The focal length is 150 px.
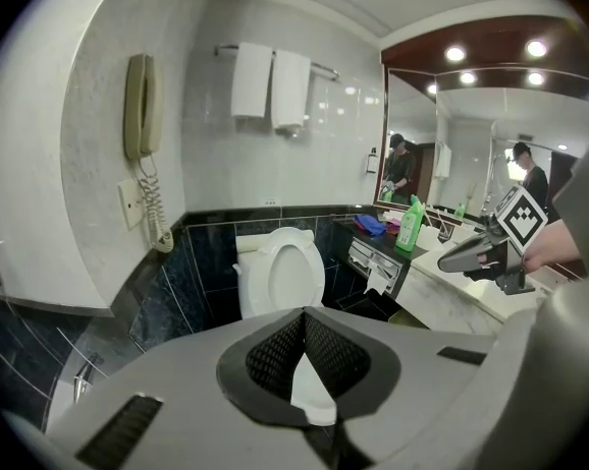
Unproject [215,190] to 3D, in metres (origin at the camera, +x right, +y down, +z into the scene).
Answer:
(-0.360, -0.200, 0.647)

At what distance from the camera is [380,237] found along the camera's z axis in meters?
0.719

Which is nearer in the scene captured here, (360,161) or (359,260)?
(359,260)

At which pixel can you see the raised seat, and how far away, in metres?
(277, 274), 0.665 metres

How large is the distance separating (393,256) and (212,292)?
3.195 feet

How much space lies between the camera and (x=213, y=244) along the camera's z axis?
73.3 cm

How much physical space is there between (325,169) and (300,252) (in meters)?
0.498

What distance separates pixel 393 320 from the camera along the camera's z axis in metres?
0.796

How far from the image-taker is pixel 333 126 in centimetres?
72.9

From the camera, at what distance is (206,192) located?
0.634 metres

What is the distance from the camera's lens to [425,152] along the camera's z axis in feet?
2.733

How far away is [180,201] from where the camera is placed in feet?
1.857

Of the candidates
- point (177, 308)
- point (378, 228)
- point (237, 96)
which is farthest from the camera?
point (378, 228)

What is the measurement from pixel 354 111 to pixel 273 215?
31.13 inches

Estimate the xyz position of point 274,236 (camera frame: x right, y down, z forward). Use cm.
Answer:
(-7.9, 0.6, 60.7)

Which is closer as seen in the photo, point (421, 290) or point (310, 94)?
point (421, 290)

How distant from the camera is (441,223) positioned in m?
0.741

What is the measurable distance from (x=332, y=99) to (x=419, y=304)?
3.597 ft
